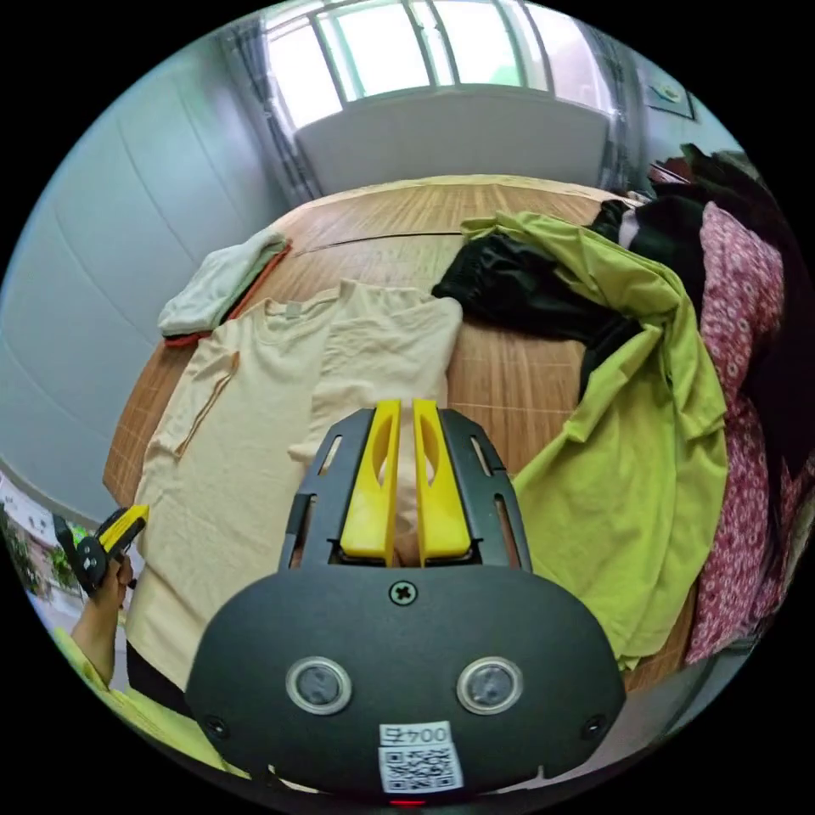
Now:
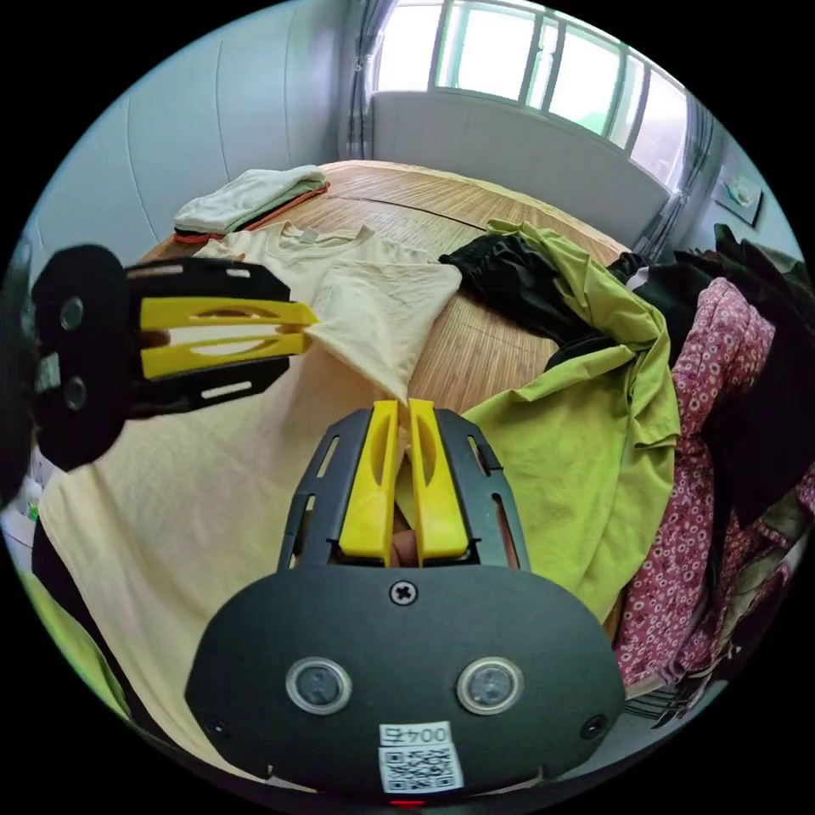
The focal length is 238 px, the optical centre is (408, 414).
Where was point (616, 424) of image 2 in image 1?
[663, 414]
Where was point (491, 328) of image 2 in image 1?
[511, 351]
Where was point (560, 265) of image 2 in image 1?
[554, 251]
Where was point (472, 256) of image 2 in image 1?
[463, 276]
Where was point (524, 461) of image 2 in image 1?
[587, 498]
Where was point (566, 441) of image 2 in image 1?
[624, 463]
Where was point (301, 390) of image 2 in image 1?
hidden
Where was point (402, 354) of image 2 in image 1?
hidden
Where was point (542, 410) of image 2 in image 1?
[595, 438]
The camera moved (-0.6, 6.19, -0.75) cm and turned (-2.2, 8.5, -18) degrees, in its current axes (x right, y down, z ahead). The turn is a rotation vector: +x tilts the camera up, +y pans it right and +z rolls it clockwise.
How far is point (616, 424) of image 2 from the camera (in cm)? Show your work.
Match in image 1: (663, 414)
Lens distortion: too large to triangulate
Estimated depth ≈ 21.4 cm
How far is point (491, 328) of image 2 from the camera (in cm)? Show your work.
Match in image 1: (511, 351)
Lens distortion: too large to triangulate
Estimated depth ≈ 28.2 cm
